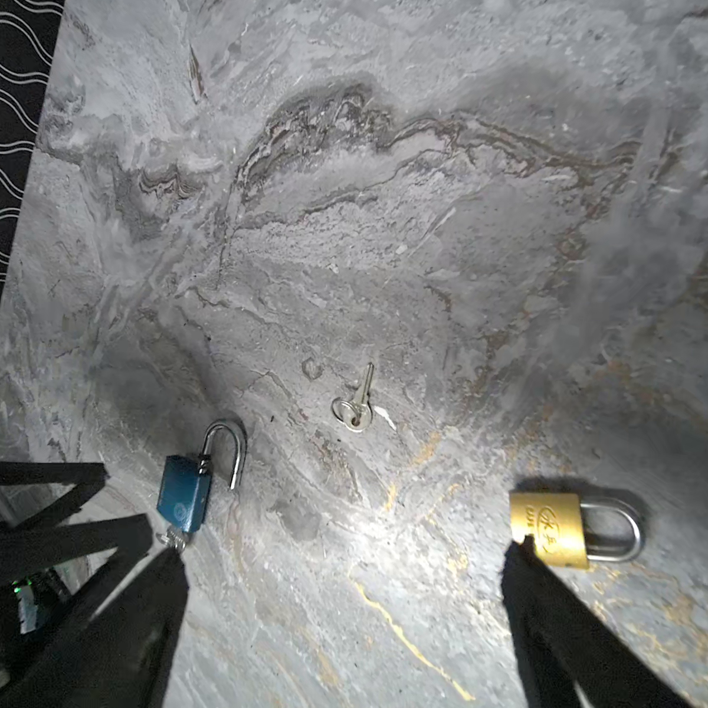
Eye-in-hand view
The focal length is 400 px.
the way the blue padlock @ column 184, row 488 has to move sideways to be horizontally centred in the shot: right.
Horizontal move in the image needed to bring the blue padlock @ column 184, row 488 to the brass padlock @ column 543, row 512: right.
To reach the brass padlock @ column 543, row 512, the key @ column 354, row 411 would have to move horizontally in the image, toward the right.
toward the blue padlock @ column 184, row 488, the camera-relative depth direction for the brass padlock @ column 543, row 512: farther
